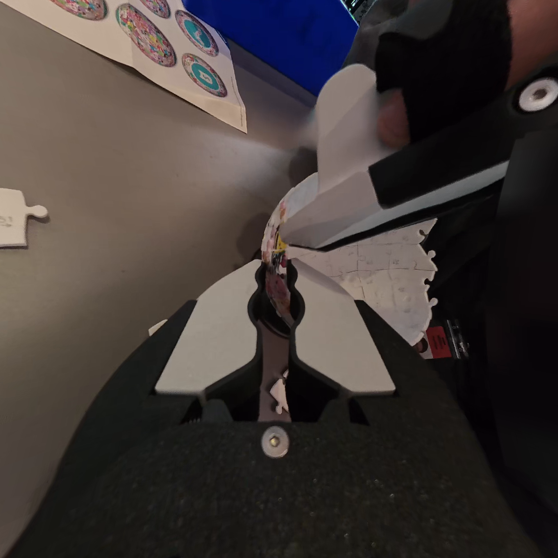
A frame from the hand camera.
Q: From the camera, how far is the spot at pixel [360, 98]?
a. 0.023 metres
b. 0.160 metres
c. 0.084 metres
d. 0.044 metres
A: c
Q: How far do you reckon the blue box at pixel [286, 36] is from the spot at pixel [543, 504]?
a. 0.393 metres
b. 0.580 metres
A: b
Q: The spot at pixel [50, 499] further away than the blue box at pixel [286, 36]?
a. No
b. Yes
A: a
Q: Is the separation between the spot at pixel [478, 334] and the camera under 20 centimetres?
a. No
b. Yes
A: a
